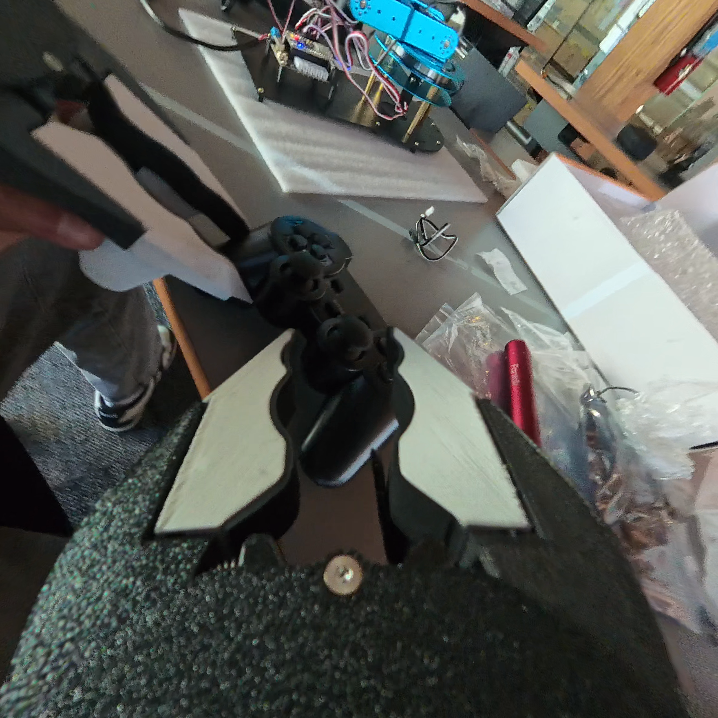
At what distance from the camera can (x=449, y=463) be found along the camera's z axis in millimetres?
75

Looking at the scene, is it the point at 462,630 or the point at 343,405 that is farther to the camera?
the point at 343,405

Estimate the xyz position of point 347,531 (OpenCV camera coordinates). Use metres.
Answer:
(-0.006, 0.088, 0.164)

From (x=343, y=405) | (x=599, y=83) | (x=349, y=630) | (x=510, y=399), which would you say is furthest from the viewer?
(x=599, y=83)

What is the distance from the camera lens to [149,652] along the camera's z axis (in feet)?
0.137

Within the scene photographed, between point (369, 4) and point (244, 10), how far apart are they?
216 mm

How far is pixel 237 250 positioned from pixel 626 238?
37.5cm

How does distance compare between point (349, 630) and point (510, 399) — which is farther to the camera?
point (510, 399)

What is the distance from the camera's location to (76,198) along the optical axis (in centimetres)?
11.5

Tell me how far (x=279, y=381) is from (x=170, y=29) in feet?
1.419

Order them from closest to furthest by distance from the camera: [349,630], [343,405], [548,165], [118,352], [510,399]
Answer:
[349,630] → [343,405] → [510,399] → [548,165] → [118,352]

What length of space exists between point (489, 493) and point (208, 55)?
1.535ft

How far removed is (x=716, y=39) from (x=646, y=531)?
2.823 m

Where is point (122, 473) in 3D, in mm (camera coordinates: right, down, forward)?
(-529, 257, 710)

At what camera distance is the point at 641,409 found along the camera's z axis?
0.830 ft

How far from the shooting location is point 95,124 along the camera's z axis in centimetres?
15.0

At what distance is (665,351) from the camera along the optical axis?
0.309 m

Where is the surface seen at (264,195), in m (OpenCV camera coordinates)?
(-0.078, -0.134, 0.270)

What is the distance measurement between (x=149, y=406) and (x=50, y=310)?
50.5 cm

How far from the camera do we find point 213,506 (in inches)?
2.52

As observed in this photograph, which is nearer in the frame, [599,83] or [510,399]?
[510,399]

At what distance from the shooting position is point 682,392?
25.4 centimetres

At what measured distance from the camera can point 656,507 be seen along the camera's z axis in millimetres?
254
